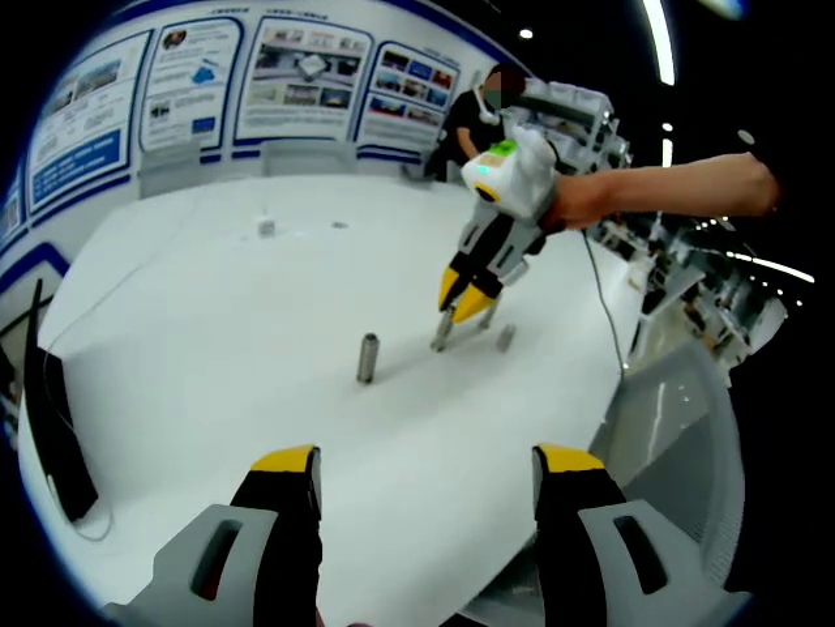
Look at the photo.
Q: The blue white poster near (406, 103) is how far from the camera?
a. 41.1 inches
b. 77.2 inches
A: b
